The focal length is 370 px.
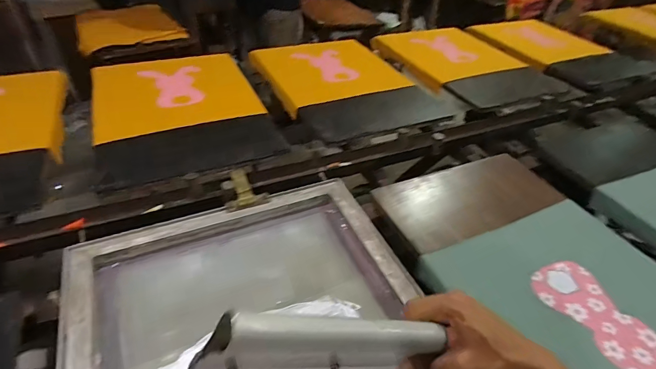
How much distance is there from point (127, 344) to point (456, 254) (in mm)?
507

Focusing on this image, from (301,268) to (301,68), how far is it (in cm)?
78.5

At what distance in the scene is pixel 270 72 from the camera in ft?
3.863

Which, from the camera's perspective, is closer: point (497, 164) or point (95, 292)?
point (95, 292)

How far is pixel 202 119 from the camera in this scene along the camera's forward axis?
3.136 ft

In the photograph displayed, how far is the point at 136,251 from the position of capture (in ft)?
1.899

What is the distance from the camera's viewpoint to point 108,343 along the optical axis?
475 millimetres

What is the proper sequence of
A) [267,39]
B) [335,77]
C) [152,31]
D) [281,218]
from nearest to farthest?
[281,218] < [335,77] < [152,31] < [267,39]

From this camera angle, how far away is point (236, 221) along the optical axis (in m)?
0.638

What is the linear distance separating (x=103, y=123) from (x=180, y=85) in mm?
231

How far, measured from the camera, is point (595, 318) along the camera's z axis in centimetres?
56.3

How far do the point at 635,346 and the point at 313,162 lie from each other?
0.630m

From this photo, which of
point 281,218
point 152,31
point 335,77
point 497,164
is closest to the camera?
point 281,218

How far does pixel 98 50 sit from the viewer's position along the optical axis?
1608mm

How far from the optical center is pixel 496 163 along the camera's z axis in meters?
0.804

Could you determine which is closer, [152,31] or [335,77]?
[335,77]

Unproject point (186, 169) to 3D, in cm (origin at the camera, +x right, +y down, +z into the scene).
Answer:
(-30.1, -3.2, 78.5)

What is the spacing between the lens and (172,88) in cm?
102.3

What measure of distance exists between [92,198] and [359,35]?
205.3 centimetres

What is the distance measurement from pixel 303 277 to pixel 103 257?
305mm

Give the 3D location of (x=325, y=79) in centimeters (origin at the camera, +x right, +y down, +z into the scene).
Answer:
(-0.7, -33.0, 115.8)

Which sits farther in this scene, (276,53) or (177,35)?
(177,35)

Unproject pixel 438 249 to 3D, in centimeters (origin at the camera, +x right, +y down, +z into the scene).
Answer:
(19.6, 11.5, 65.2)
